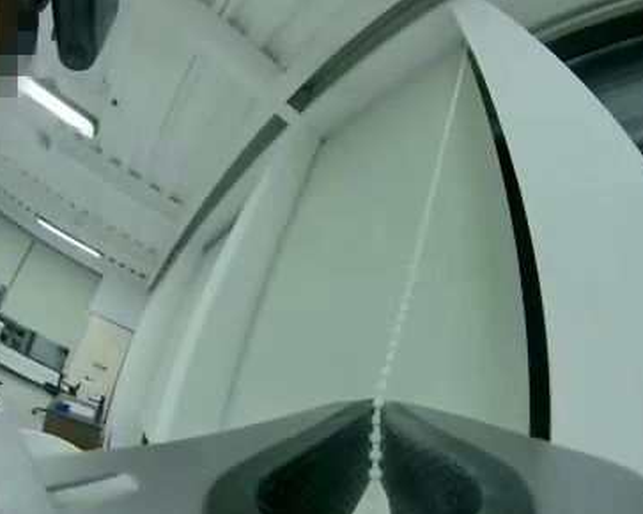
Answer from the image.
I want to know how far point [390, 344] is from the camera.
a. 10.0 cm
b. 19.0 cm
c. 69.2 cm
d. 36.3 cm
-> d
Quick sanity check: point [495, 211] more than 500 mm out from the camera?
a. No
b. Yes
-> a
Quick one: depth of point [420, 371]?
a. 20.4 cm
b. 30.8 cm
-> b
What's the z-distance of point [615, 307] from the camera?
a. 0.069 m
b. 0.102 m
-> a
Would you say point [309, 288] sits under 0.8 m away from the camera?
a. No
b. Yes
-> b
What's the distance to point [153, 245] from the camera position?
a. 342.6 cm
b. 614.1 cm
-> a
